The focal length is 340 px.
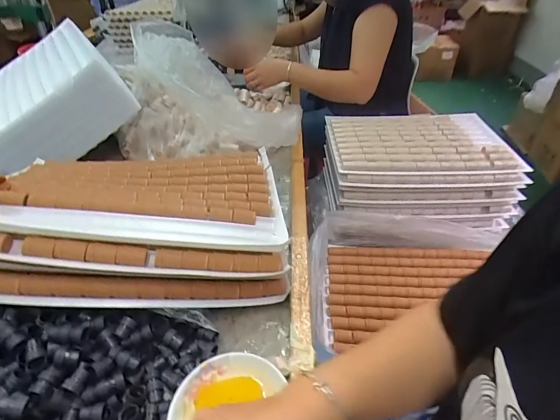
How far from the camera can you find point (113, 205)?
19.33 inches

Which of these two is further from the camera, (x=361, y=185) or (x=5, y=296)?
(x=361, y=185)

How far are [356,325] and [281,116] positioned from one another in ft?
1.652

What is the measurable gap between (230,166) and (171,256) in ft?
0.812

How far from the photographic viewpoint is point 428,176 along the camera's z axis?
0.811m

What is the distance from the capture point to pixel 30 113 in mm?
674

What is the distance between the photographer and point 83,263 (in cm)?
41.1

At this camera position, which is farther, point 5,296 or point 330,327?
point 330,327

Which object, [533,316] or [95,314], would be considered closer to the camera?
[533,316]

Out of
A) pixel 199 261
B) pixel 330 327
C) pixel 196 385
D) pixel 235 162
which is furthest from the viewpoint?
pixel 330 327

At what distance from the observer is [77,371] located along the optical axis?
385 millimetres

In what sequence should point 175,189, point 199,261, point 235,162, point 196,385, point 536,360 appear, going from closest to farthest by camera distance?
1. point 536,360
2. point 196,385
3. point 199,261
4. point 175,189
5. point 235,162

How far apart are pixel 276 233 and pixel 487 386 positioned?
0.330m

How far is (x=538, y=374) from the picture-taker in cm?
20.0

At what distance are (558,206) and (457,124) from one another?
0.846m

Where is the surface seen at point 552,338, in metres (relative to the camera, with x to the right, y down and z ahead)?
(0.156, 0.074, 0.197)

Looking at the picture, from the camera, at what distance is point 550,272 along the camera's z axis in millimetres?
211

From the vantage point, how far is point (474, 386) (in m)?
0.247

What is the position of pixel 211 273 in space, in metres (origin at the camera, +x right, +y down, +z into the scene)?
(-0.090, 0.085, 0.454)

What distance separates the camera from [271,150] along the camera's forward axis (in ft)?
2.766

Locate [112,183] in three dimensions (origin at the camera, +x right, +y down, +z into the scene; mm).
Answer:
(-279, -44, 573)

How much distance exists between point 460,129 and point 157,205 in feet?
2.776

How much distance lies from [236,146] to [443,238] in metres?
0.567
